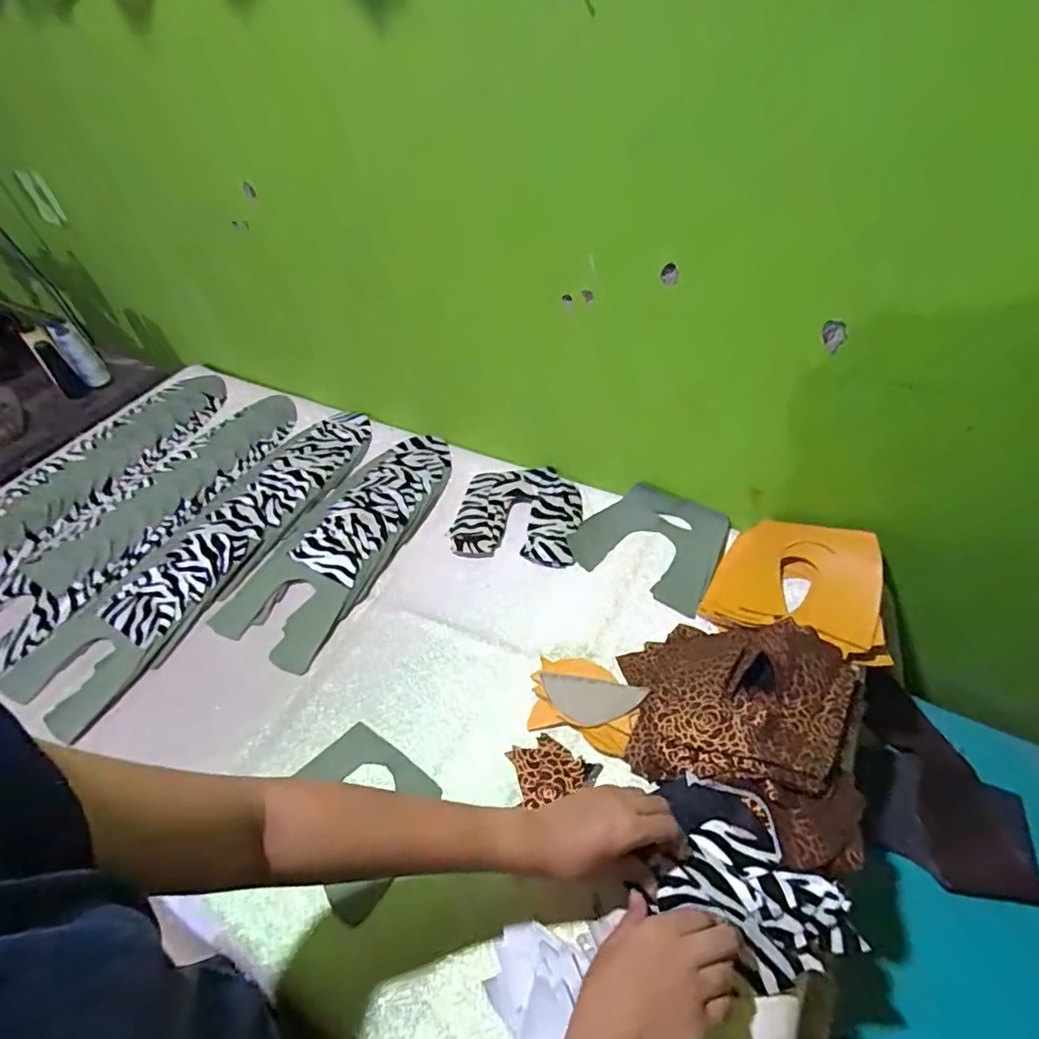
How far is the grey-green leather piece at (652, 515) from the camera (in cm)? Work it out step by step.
Endpoints: (578, 526), (708, 586)
Physical size ≈ 17.7 cm
Apparent size = √((708 - 578)² + (586 - 526)²) = 143 px
Focal length ≈ 560 px
Depth = focal length × physical size / apparent size = 560 × 17.7 / 143 = 69.3 cm
